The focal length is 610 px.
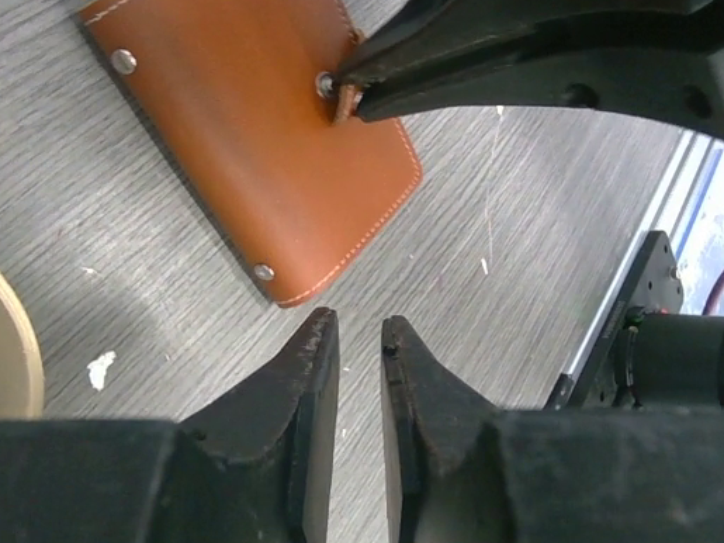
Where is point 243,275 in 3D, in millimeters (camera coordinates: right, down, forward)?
(-38, 1, 194)

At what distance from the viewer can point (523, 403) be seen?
32.1 cm

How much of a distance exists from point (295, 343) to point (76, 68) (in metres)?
0.103

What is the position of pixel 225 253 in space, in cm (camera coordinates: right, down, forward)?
(-4.3, -0.6, 19.4)

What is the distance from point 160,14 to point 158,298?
0.259 feet

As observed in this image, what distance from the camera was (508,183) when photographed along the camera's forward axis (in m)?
0.308

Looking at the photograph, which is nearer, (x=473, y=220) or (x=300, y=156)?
(x=300, y=156)

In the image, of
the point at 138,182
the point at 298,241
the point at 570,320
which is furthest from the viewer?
the point at 570,320

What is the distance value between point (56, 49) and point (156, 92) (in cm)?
2.7

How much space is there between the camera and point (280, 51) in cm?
18.5

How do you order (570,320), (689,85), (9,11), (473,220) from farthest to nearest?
(570,320), (473,220), (9,11), (689,85)

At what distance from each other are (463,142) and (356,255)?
0.100m

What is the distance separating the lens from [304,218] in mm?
195

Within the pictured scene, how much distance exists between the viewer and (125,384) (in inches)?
6.77

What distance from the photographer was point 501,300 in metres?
0.305

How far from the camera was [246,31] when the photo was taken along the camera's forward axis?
177 millimetres

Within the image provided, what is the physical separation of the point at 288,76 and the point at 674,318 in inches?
11.90

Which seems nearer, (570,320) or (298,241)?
(298,241)

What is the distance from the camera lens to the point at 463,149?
0.922 feet

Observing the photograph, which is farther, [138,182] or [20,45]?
[138,182]

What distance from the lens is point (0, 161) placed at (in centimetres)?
14.9

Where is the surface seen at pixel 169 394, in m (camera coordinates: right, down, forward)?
(-0.057, 0.036, 0.181)

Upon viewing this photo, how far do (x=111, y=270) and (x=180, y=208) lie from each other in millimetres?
28
